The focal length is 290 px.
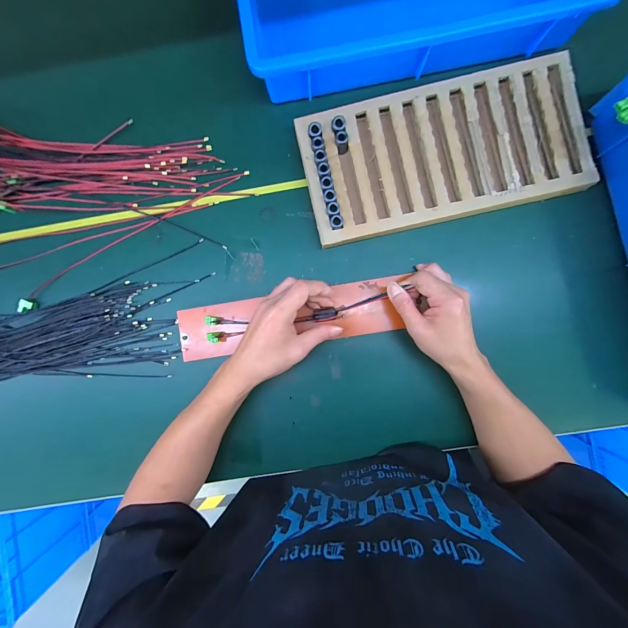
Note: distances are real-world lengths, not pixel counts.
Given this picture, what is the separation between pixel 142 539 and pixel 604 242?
25.16 inches

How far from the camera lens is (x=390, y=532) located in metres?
0.249

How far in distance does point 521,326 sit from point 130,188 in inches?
23.24

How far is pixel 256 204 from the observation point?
0.410 meters

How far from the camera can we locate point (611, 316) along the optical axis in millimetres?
379

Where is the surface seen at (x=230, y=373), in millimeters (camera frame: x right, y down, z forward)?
(-98, 69, 339)

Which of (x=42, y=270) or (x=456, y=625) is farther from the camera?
(x=42, y=270)

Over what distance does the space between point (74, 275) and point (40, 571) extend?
0.801m

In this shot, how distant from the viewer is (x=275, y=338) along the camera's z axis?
32.7 centimetres

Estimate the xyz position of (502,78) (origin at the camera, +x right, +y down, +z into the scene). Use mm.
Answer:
(239, -300, 369)

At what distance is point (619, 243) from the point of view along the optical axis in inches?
14.61

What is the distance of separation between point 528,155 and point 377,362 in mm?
329

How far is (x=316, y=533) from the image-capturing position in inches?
10.25

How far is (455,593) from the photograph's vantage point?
0.651 feet

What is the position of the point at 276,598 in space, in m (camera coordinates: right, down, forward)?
(-0.027, 0.209, 0.214)

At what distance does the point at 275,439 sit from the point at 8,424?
22.20 inches

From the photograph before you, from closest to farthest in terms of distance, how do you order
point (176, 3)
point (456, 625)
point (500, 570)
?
point (456, 625)
point (500, 570)
point (176, 3)

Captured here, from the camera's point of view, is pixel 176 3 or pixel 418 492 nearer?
pixel 418 492

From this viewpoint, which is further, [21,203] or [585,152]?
[21,203]

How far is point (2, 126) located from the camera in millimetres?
425

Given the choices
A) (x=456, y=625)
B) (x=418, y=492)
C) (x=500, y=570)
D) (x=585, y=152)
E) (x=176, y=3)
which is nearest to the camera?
(x=456, y=625)

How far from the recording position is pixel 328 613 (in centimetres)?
19.1

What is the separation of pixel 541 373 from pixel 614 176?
0.265 m
